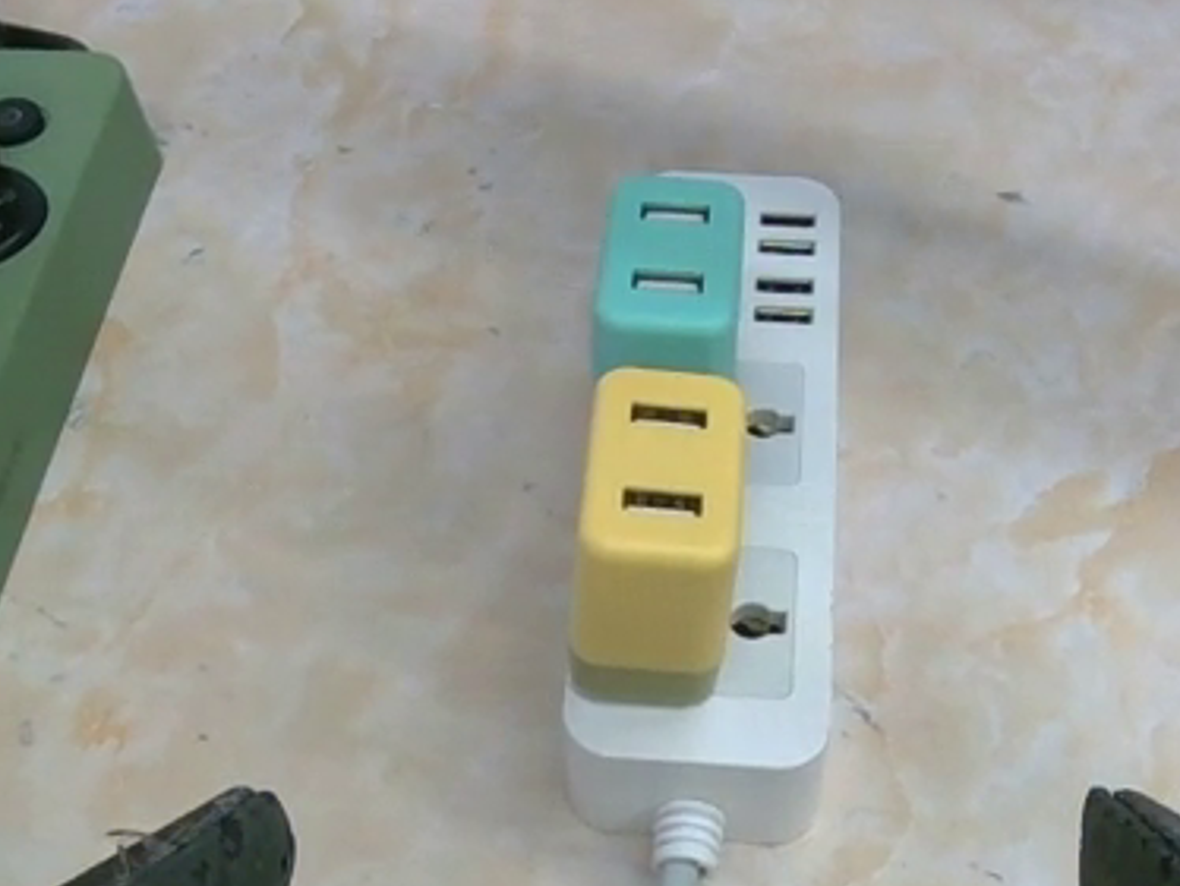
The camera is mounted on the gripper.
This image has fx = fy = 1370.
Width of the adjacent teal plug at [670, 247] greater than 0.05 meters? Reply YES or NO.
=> NO
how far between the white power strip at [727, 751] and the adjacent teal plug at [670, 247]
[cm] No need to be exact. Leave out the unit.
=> 9
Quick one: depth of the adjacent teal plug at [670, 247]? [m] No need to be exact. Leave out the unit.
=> 0.24
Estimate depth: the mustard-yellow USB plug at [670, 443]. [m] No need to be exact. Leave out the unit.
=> 0.22
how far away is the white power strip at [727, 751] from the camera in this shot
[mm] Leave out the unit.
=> 240
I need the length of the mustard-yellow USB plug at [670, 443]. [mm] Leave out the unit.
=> 55
